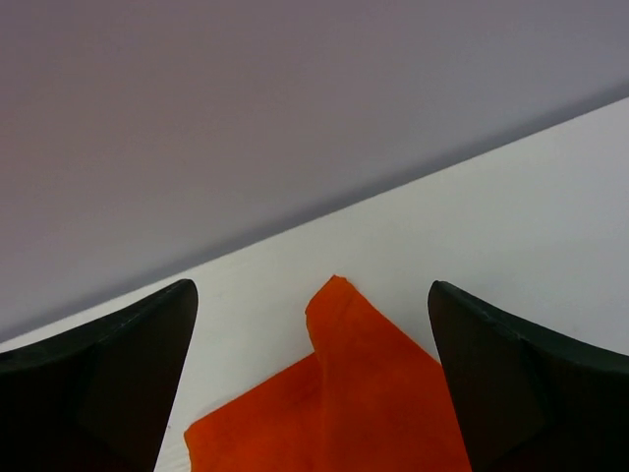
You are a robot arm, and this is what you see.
Q: hey which is further back, the surface at (x=338, y=236) or the surface at (x=185, y=304)
Answer in a sentence.
A: Checking the surface at (x=338, y=236) against the surface at (x=185, y=304), the farther from the camera turns out to be the surface at (x=338, y=236).
Q: Check whether the distance from the camera to the surface at (x=181, y=337) exceeds 20 centimetres. Answer yes or no.
A: No.
Q: How much is the distance from the surface at (x=404, y=172) to the surface at (x=65, y=298) in centimetres? Answer in a sentence.
A: The surface at (x=404, y=172) and the surface at (x=65, y=298) sit about 24.7 centimetres from each other.
